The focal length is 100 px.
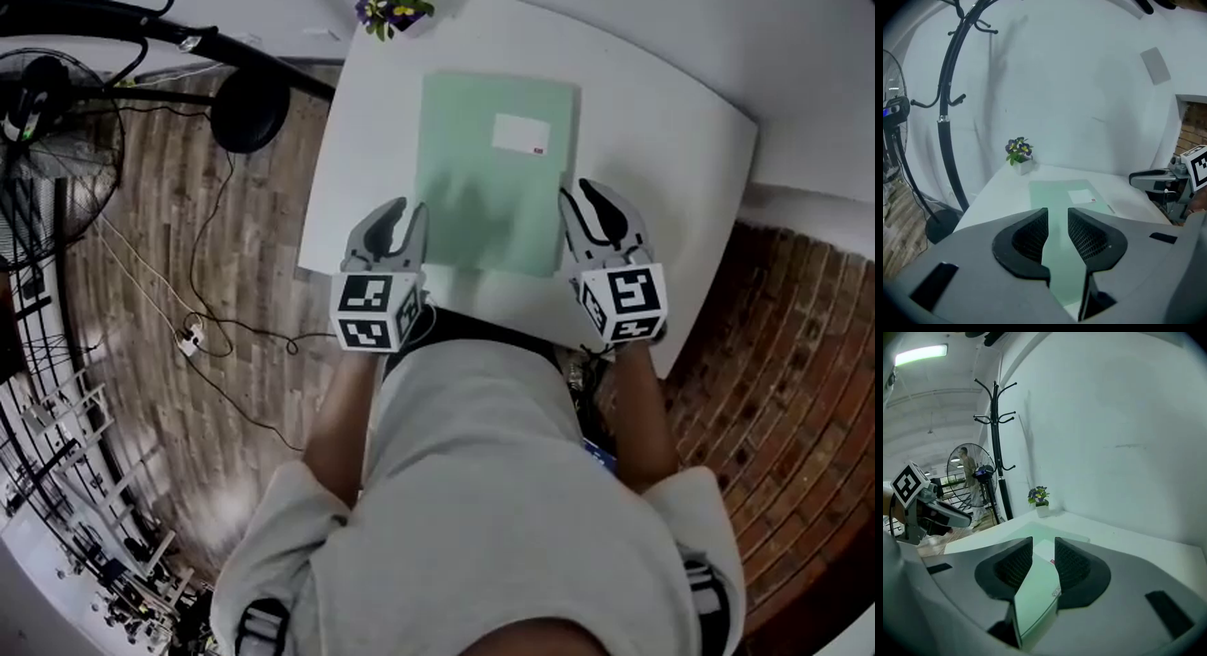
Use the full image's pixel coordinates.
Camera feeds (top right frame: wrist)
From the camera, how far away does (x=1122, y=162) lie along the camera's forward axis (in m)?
0.521

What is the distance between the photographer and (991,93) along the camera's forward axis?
392 millimetres

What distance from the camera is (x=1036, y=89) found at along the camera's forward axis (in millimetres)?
385

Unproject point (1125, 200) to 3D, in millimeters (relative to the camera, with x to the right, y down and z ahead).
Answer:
(369, 183, 336)

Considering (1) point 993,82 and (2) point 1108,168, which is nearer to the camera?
(1) point 993,82

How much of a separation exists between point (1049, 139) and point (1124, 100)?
486 millimetres

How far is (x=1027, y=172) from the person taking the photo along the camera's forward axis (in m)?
0.434

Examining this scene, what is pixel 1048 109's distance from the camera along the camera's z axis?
424 mm

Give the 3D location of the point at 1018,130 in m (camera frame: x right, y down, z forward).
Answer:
(-0.134, -0.160, 0.466)

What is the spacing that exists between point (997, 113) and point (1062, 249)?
0.575 meters

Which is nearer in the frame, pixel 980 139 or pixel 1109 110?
pixel 1109 110

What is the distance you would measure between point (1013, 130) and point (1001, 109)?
12.4 cm

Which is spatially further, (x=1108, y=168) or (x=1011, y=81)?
(x=1108, y=168)

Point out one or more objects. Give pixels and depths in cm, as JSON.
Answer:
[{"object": "folder", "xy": [1064, 193], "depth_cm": 28.8}]

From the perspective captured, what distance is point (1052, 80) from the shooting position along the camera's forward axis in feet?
1.197

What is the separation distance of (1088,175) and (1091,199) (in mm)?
256

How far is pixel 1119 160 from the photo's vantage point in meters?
0.514

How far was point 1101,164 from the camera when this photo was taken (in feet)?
1.744
